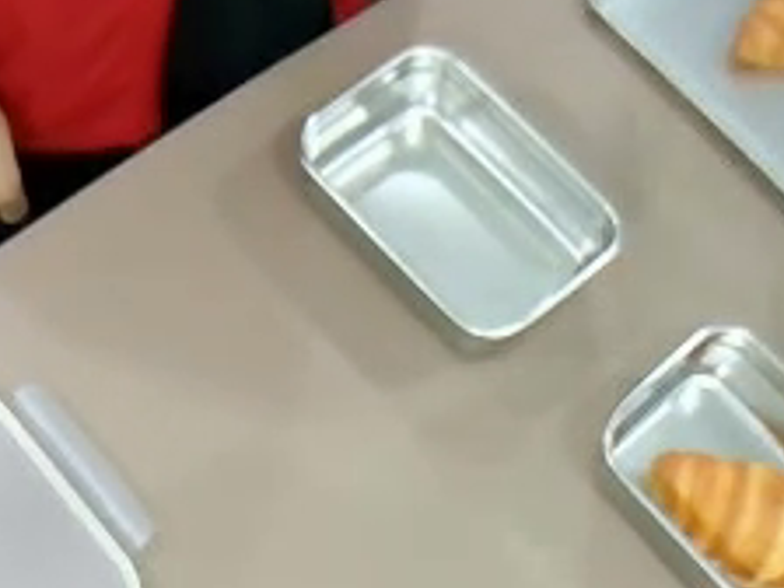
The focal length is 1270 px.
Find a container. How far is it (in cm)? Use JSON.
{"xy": [446, 187], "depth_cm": 80.0}
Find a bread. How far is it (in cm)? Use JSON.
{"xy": [782, 544], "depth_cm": 69.6}
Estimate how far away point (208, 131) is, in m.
0.799
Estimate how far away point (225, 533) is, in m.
0.720
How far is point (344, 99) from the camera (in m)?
0.753
